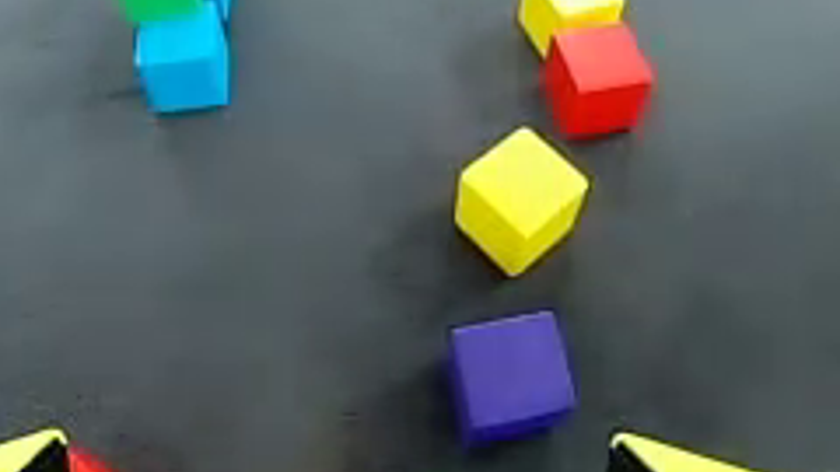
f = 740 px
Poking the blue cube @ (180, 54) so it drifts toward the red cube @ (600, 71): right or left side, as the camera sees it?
left
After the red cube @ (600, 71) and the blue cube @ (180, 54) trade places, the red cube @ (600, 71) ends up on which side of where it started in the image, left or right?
left
